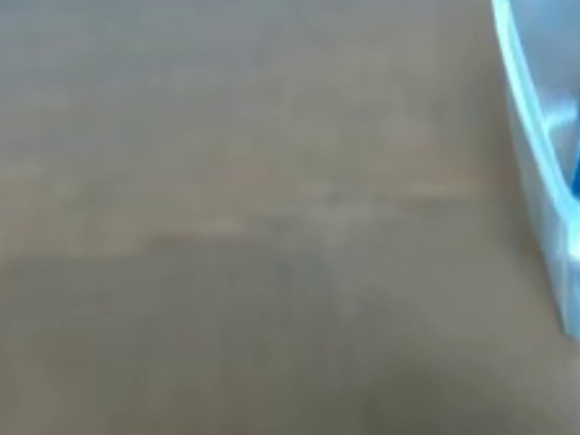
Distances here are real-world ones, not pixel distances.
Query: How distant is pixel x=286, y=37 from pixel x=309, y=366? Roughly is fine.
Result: 24 cm
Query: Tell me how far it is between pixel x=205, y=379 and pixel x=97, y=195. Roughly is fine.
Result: 14 cm
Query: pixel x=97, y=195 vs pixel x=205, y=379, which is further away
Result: Pixel x=97, y=195
